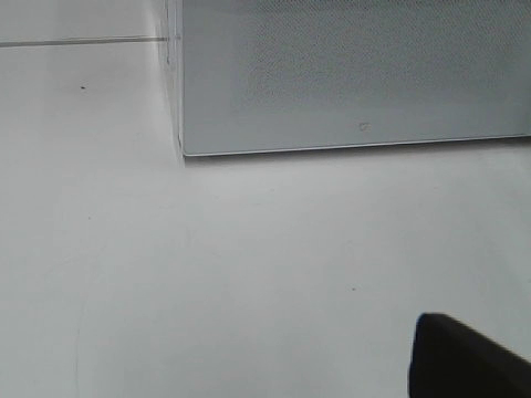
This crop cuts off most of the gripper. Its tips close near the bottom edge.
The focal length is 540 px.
Along the hand's own axes, what displacement gets it to the microwave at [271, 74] in mm?
right by 67, up by 39, forward by 400
